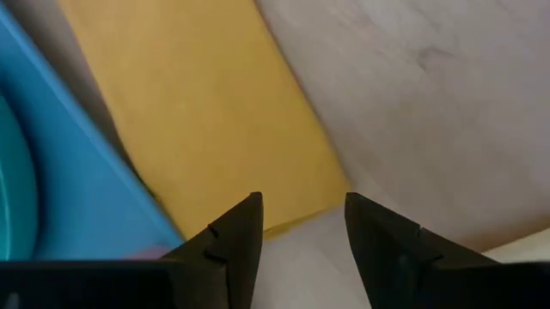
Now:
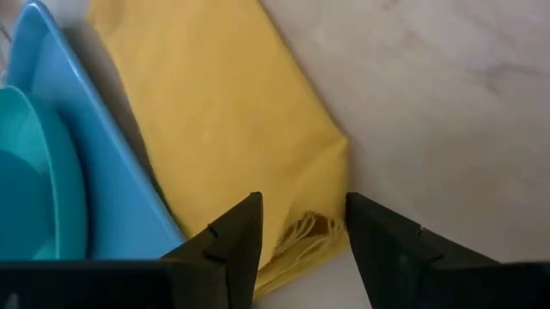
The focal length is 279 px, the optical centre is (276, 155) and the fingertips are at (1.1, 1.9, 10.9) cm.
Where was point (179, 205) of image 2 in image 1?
[152, 176]
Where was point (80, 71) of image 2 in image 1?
[22, 37]
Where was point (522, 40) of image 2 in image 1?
[449, 28]
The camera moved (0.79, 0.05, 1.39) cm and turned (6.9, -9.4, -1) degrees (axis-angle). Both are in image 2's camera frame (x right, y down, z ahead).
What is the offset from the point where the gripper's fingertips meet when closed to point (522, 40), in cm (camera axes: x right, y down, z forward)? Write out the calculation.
Same point in image 1: (449, 28)
Lens distortion: small, but the parallax is too slight for a reliable depth
Depth by eye ≈ 9.0 cm
Right of the camera ≈ 8.1 cm
Down from the camera ≈ -3.8 cm
From the fingertips = (right, down, depth) − fingertips = (8.1, -3.8, 9.0) − (1.1, 1.9, 10.9) = (7.0, -5.7, -1.9) cm
Between the fingers? no
